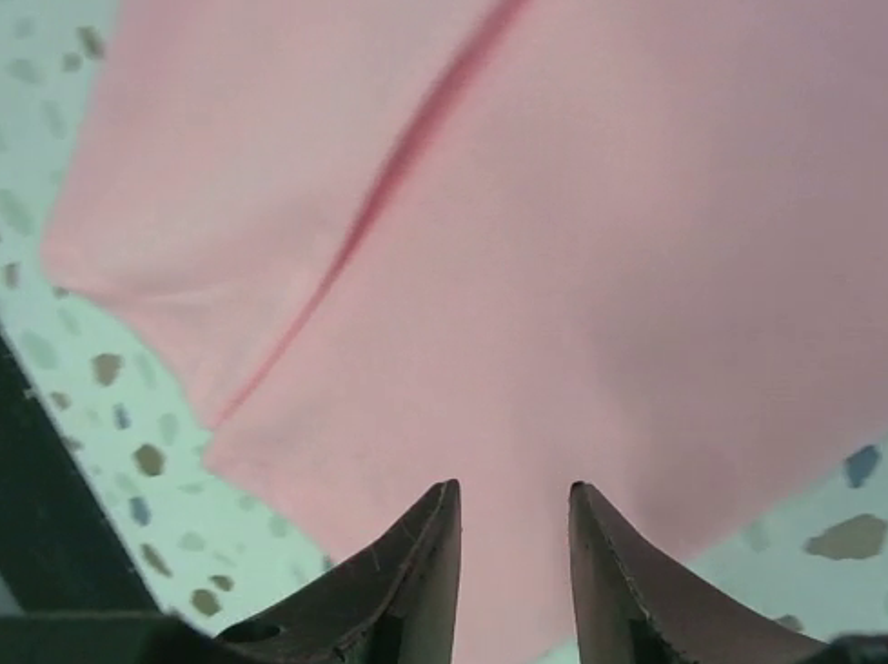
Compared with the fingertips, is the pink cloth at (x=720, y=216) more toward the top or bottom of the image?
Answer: The pink cloth at (x=720, y=216) is nearer the top of the image than the fingertips.
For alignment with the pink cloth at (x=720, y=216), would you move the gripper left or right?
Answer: Should be right.
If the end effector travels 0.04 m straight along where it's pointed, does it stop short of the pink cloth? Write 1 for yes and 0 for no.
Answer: 1
